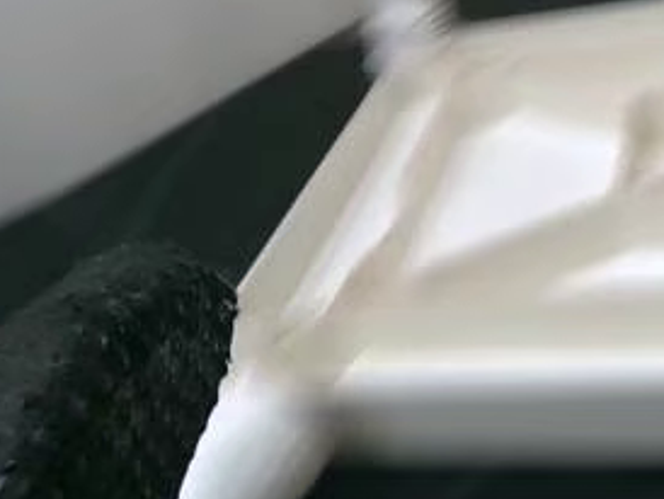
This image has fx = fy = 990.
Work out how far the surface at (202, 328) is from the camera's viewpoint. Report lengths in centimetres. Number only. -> 9.7
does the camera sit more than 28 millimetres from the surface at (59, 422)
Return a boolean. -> True
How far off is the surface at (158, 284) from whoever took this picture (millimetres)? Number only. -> 90
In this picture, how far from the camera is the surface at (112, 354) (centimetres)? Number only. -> 7.8
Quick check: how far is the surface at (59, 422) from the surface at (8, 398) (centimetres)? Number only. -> 0.4
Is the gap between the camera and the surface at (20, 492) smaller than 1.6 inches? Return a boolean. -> False
